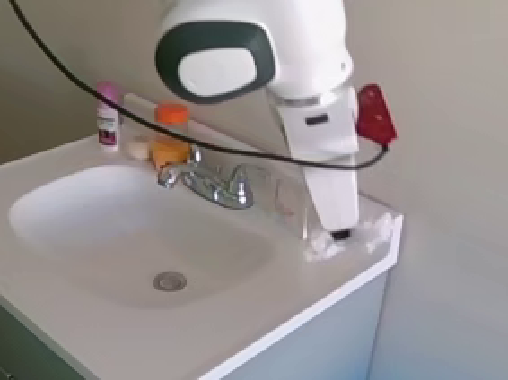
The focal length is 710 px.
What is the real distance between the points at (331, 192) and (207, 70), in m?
0.160
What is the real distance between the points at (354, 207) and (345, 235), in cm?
14.5
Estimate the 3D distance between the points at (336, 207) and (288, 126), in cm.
8.9
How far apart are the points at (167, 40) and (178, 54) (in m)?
0.017
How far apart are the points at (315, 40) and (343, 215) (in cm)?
16.5
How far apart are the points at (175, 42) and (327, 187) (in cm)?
19.1
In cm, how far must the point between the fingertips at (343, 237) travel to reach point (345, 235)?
1.3
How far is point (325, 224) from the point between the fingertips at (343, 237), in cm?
14.8
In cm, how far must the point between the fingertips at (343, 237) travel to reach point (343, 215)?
15.3
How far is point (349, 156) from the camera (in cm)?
65.4
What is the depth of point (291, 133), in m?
0.656
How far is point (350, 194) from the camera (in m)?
0.663
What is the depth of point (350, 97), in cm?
66.1
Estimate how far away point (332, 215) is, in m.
0.677
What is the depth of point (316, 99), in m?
0.655
